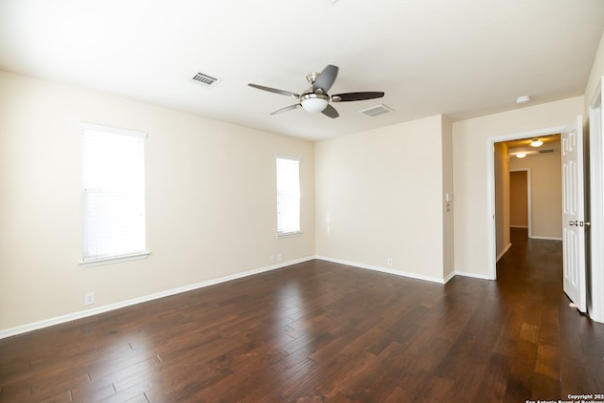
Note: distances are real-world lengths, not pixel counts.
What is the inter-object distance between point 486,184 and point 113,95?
574 centimetres

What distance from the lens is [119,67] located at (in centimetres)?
270

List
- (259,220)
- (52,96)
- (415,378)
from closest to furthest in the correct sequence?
(415,378) → (52,96) → (259,220)

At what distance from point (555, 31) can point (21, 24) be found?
14.2 ft

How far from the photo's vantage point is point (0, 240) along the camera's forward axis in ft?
8.88

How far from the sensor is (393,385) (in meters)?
1.95

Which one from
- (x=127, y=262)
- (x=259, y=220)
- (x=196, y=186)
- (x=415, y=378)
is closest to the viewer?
(x=415, y=378)

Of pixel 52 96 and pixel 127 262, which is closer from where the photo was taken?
pixel 52 96

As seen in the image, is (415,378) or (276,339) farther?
(276,339)

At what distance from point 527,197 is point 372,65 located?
32.9ft

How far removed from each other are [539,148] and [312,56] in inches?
329

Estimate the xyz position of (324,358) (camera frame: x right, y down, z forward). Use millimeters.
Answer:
(197, 1378, 2292)

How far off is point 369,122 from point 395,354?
3.67 m

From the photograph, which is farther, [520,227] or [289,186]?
[520,227]

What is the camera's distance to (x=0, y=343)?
2.61m

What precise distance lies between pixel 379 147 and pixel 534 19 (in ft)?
10.2

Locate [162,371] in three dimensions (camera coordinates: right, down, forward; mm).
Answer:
(-1138, 1397, 2142)

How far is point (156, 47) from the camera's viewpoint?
2.38 metres

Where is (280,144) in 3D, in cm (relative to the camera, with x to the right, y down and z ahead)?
(-45, -119, 551)

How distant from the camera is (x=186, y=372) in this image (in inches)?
83.6

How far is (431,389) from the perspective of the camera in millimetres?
1894

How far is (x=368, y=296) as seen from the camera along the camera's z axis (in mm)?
3757

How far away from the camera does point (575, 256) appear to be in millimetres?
3144
